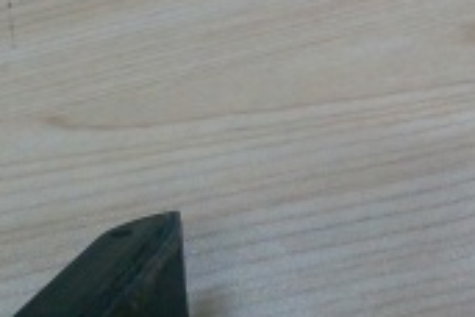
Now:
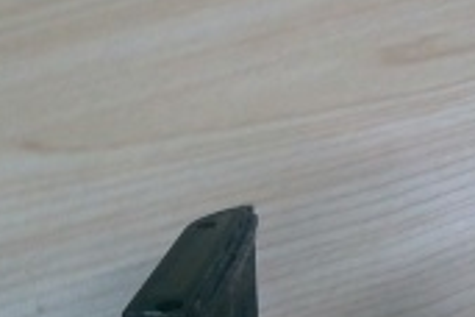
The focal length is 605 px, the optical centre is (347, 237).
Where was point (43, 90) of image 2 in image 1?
[77, 61]
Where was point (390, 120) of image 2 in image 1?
[467, 108]
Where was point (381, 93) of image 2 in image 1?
[459, 75]
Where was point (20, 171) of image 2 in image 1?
[41, 148]
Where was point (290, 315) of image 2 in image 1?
out of view
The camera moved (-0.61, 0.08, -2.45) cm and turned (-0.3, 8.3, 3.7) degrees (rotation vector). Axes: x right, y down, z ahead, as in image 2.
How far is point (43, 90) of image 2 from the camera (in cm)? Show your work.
Same point in image 1: (77, 61)
Lens distortion: small
With the camera's turn undone = (77, 61) rotated by (0.3, -8.3, -3.7) degrees = (-49, 65)
Parallax in x = -49 − 43 = -92 px
Pixels from centre = -49 − 347 = -396 px
Depth = (focal length × move right − pixels from centre × move ahead) ÷ parallax = (605 × (-0.61) − (-396) × (-2.45)) ÷ (-92) = (-369.05 − 970.2) ÷ (-92) = -1339.25 ÷ (-92) = 14.6 cm
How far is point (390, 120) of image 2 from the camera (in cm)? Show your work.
Same point in image 1: (467, 108)
Lens distortion: small
With the camera's turn undone = (467, 108) rotated by (0.3, -8.3, -3.7) degrees = (370, 102)
Parallax in x = 370 − 390 = -20 px
Pixels from centre = 370 − 347 = 23 px
Depth = (focal length × move right − pixels from centre × move ahead) ÷ parallax = (605 × (-0.61) − 23 × (-2.45)) ÷ (-20) = (-369.05 − (-56.35)) ÷ (-20) = -312.7 ÷ (-20) = 15.6 cm
